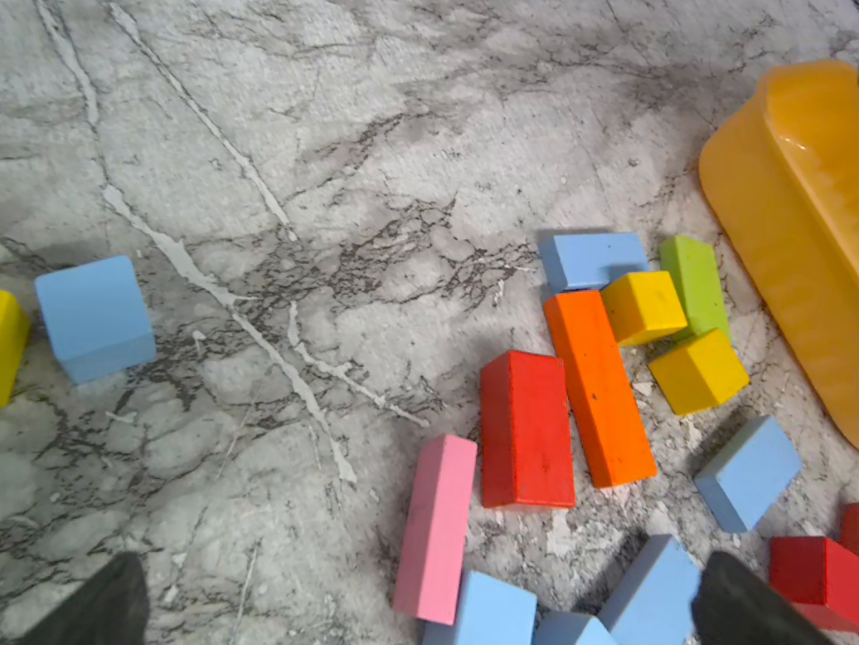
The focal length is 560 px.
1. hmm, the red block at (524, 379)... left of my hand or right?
For alignment with the red block at (524, 379), the direction of travel is right.
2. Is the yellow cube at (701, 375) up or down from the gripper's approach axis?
To aim directly at the yellow cube at (701, 375), the end effector must shift, in its own frame, down.
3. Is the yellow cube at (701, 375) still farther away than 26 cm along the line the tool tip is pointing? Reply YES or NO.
NO
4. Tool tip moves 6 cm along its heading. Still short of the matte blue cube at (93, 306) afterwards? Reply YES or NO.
YES
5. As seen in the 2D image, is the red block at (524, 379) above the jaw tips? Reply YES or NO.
YES.
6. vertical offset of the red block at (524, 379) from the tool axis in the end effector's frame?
The up/down move of the end effector in its own frame that lines it up with the red block at (524, 379) is 6.0 cm down.
